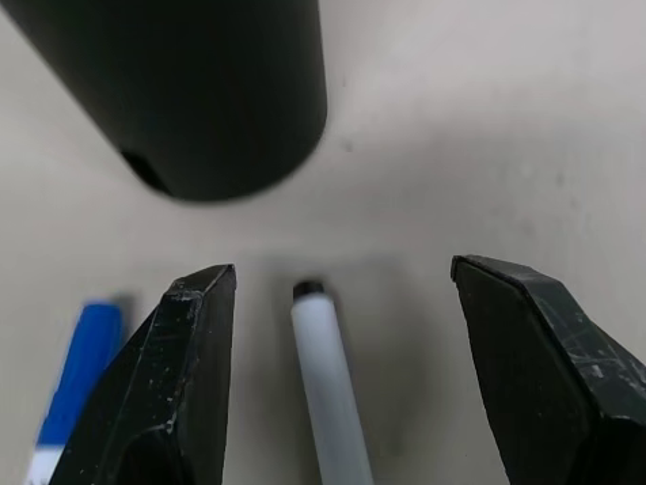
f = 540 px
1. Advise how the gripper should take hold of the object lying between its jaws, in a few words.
Close gently around its sides
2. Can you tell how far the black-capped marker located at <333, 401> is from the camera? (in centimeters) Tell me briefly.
Approximately 10.9 centimetres.
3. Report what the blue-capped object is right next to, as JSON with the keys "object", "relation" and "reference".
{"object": "blue-capped object", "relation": "next to", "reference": "left gripper jaw"}
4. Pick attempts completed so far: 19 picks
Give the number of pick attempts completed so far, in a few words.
19 picks
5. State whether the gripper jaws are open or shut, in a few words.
Open
